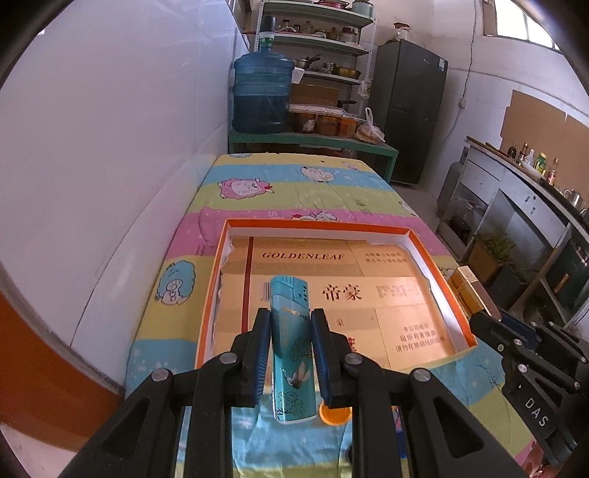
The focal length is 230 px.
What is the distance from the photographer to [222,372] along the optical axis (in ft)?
0.215

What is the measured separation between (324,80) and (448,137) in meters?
1.340

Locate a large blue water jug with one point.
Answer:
[262, 93]

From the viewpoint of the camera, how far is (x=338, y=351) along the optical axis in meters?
0.080

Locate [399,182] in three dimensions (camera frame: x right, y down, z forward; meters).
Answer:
(1.123, -0.774, 2.077)

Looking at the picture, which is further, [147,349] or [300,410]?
[147,349]

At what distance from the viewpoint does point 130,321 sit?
198 millimetres

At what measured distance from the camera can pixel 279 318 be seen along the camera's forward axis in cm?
11.5

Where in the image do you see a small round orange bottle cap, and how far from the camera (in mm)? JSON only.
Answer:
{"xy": [334, 417], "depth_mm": 159}

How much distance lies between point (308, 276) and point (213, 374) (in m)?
0.221

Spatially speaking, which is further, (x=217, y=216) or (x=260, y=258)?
(x=217, y=216)

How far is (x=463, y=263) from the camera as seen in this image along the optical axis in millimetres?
1160

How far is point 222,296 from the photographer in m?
0.244

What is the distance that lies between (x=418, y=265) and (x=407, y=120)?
1972 mm

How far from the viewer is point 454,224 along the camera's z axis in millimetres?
1301

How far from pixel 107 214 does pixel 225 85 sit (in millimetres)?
770

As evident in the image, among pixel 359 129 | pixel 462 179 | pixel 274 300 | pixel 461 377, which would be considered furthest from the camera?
pixel 462 179

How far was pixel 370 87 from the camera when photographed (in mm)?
1544

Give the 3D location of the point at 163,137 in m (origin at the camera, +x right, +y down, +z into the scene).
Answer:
(-0.195, -0.183, 0.270)
